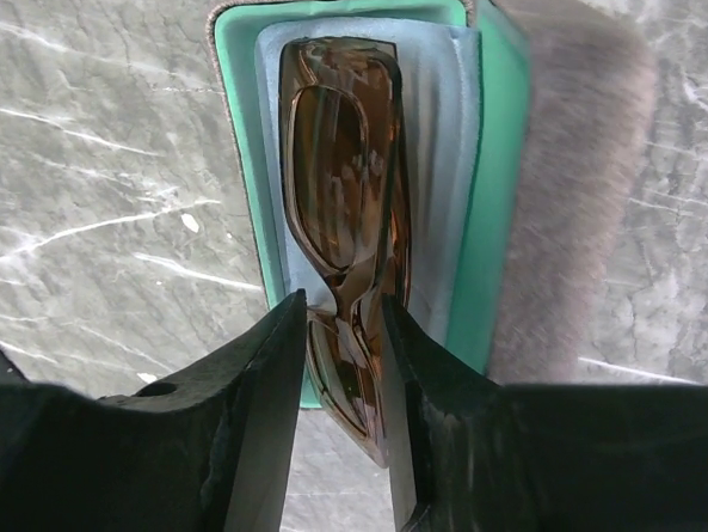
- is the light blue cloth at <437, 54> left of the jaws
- No.
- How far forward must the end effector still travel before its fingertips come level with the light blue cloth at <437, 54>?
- 3.3 centimeters.
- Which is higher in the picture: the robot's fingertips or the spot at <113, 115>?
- The spot at <113, 115>.
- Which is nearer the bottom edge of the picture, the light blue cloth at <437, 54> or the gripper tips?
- The gripper tips.
